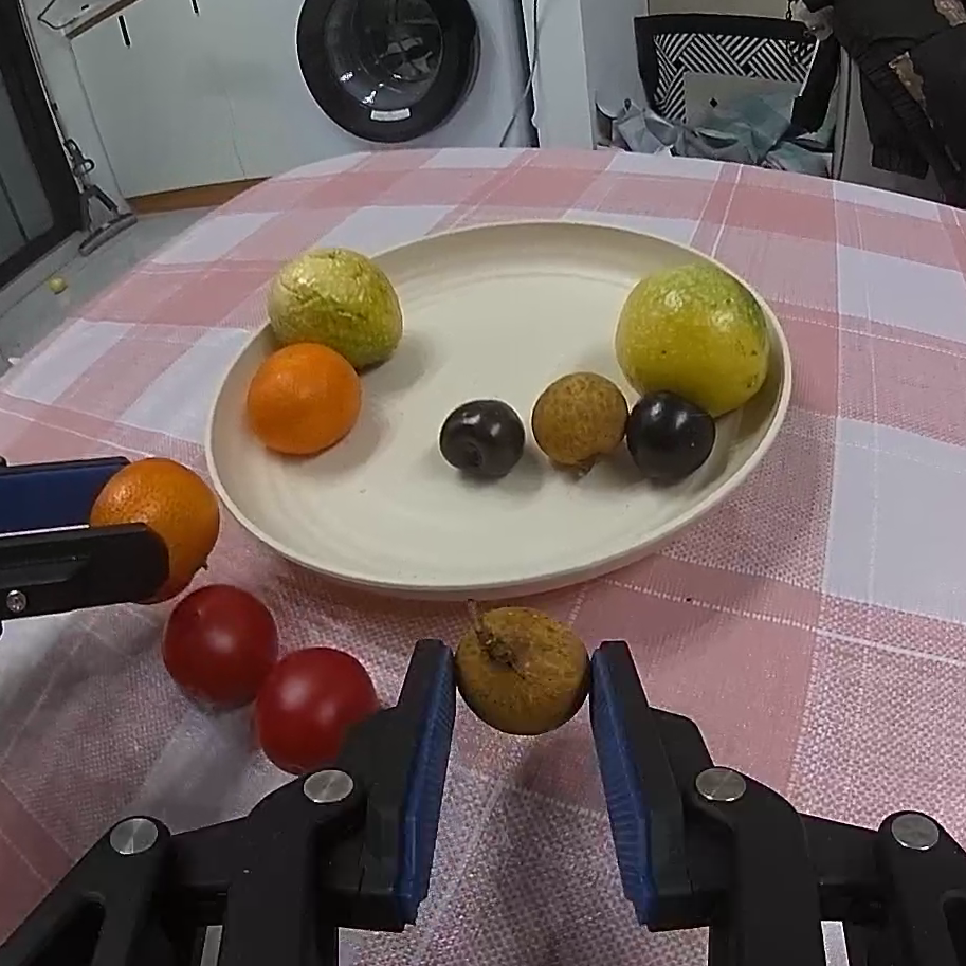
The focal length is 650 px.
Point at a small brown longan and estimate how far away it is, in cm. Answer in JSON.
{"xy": [521, 669], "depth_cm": 10.9}
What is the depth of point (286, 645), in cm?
16.9
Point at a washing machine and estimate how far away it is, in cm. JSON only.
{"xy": [398, 29], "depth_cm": 123.3}
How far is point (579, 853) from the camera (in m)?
0.125
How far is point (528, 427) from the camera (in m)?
0.212
